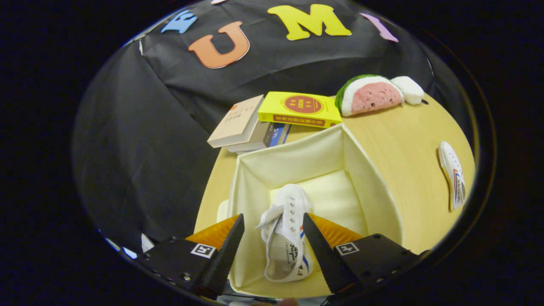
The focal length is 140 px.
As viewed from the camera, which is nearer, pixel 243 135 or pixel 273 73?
pixel 243 135

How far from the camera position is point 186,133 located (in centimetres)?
70.4

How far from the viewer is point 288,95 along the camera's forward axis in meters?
0.473

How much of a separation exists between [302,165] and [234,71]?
65.4 centimetres

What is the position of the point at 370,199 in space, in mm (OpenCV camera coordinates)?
(146, 78, 163)

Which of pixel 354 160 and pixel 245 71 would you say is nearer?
pixel 354 160

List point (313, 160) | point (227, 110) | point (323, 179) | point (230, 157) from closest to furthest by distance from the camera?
point (313, 160)
point (323, 179)
point (230, 157)
point (227, 110)

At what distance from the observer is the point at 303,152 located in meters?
0.232

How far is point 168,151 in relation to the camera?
598 millimetres

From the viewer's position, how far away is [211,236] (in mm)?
83

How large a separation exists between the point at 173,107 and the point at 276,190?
2.637ft

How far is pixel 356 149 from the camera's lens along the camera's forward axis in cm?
17.2

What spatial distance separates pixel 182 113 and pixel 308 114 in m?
0.746

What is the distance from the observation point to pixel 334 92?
0.618 meters

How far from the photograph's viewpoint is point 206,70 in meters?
0.530

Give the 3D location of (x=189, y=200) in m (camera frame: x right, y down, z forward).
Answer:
(-0.535, 0.322, 0.682)

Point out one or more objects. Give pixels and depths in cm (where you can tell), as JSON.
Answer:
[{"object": "watermelon-slice plush", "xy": [369, 95], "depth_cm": 33.0}, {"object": "white shoe", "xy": [285, 238]}, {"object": "cream fabric storage box", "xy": [297, 159], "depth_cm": 24.6}, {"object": "wooden table", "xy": [403, 140]}]

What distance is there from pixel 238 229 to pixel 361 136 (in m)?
0.413
